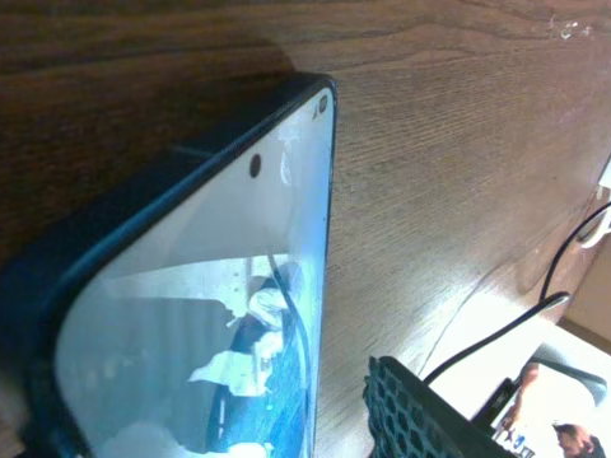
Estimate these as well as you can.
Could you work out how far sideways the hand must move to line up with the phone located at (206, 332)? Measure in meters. left by 0.012 m
